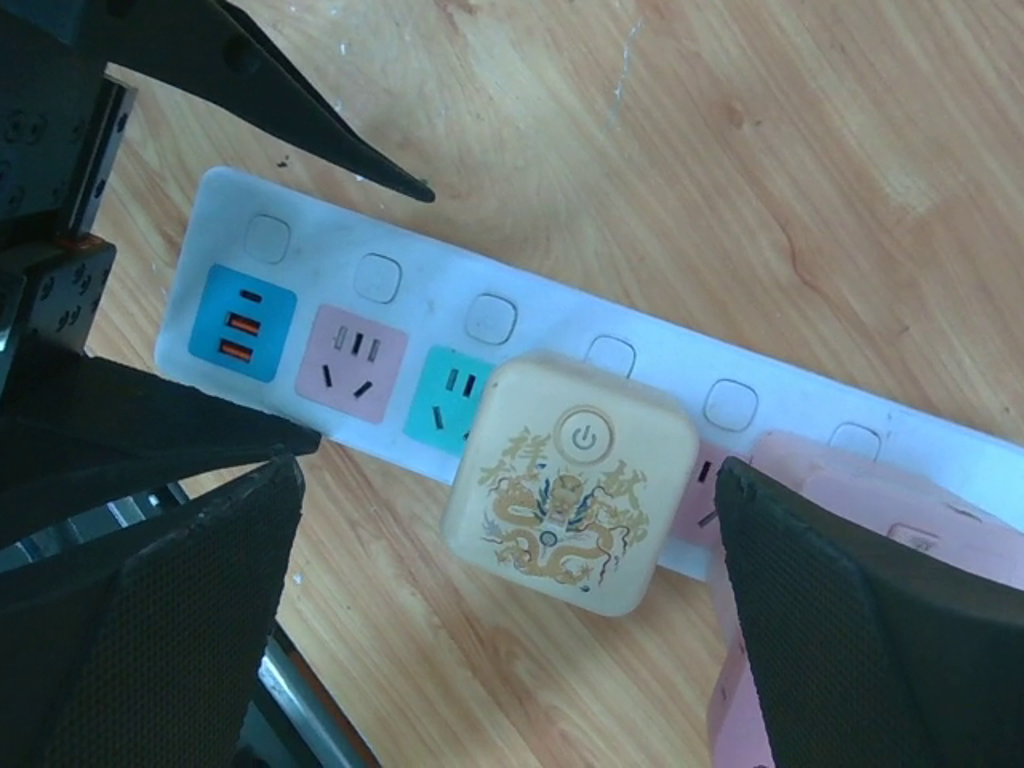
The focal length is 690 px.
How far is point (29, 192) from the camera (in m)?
0.14
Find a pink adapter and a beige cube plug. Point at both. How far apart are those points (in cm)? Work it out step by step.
Pink adapter: pixel (868, 492), depth ≈ 16.5 cm
Beige cube plug: pixel (581, 448), depth ≈ 17.0 cm
Gap in the image plane ≈ 7.0 cm
Depth gap = 17.0 - 16.5 = 0.5 cm
Distance = √(gap in the image plane² + depth gap²) = √(7.0² + 0.5²) = 7.0 cm
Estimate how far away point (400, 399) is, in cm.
23.7
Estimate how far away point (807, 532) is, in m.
0.10
